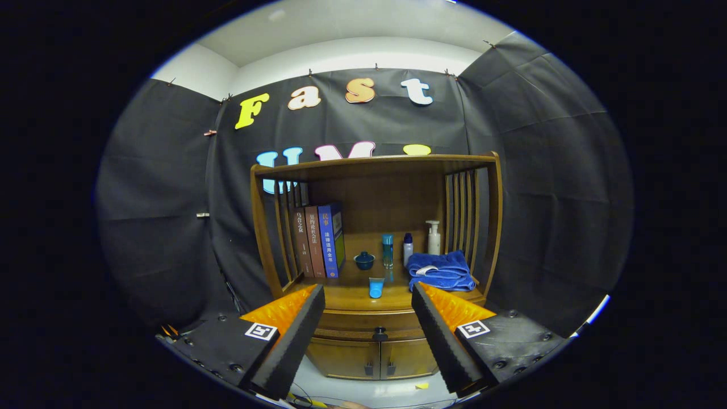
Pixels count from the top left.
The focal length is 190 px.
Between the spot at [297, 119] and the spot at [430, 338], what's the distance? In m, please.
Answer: Looks like 1.372 meters.
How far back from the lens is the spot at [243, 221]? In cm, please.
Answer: About 106.4 centimeters.
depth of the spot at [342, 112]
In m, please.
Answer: It's about 1.072 meters away.
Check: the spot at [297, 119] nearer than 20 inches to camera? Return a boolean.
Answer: false
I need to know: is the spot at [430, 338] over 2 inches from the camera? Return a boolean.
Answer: true
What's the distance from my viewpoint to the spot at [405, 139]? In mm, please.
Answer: 1079 millimeters or so.
